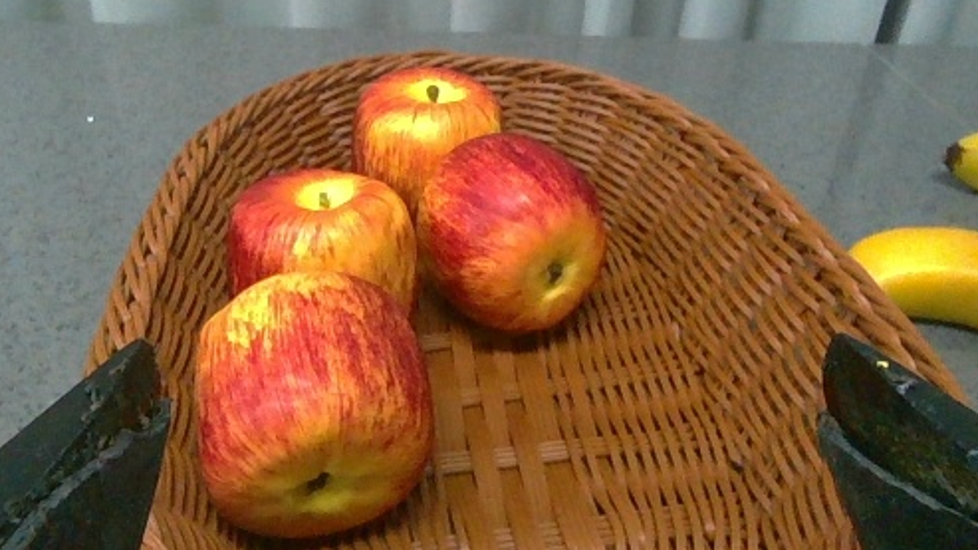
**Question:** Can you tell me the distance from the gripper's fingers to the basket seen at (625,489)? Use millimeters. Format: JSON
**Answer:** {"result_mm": 177}

